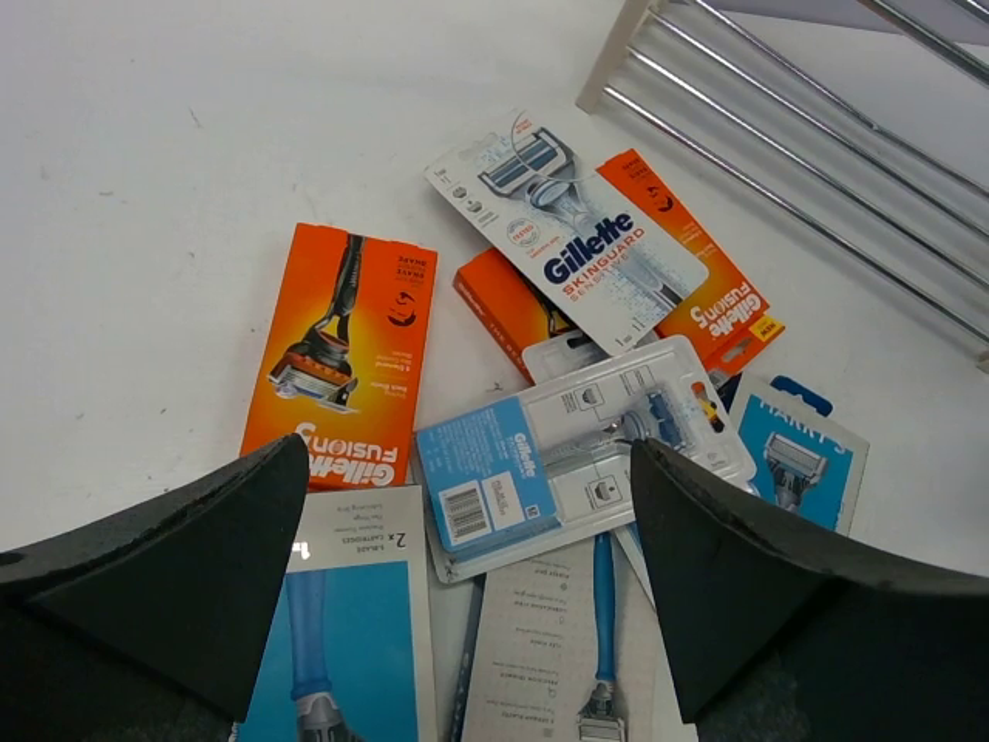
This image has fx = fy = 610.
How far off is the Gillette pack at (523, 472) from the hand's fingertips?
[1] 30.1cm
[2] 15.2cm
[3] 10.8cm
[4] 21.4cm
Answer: 4
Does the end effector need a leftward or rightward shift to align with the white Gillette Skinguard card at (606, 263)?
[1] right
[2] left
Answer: 1
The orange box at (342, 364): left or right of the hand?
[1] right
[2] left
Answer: 2
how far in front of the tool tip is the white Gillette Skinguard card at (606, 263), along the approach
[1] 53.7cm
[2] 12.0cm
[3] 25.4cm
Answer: 3
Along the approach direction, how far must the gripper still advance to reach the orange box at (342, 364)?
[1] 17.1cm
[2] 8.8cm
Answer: 1
